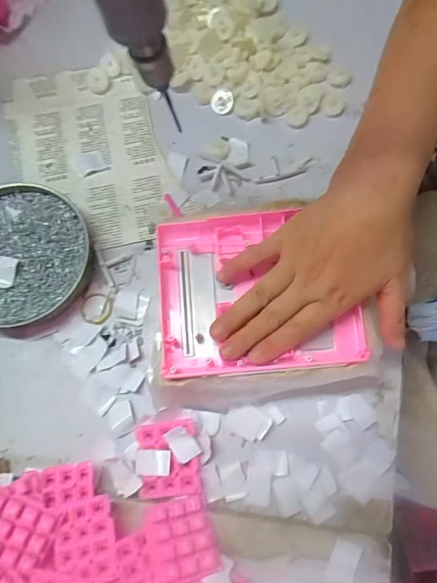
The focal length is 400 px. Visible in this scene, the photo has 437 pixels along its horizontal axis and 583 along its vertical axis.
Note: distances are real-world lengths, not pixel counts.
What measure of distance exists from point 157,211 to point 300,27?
257 mm

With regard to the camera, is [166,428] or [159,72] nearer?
[159,72]

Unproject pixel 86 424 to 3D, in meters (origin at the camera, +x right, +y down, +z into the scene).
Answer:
(-0.114, 0.118, 0.351)

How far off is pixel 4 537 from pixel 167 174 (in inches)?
13.47

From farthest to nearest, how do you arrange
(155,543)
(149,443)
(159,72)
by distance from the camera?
(149,443)
(155,543)
(159,72)

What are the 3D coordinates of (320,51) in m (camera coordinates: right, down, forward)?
(0.108, -0.246, 0.453)

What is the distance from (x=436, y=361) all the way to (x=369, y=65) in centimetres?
31.4

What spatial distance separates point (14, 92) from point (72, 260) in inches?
8.24

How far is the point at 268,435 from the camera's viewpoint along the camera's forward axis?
0.330 m

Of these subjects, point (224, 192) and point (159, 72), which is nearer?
point (159, 72)

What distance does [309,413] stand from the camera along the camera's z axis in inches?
13.14

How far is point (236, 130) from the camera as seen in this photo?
0.434 meters

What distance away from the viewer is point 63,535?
11.81 inches

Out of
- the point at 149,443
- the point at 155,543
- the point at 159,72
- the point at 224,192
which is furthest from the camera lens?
the point at 224,192

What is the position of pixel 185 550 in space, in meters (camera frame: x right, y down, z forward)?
(-0.025, 0.197, 0.286)

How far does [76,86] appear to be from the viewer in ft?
1.538

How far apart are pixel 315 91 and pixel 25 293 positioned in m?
0.347

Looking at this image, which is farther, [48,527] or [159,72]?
[48,527]

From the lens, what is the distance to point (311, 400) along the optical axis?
33.7 centimetres

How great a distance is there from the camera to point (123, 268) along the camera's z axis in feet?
1.309

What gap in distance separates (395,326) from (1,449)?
34.8 cm

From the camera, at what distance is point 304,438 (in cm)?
32.7

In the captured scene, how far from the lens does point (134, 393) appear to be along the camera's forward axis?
35.4 cm
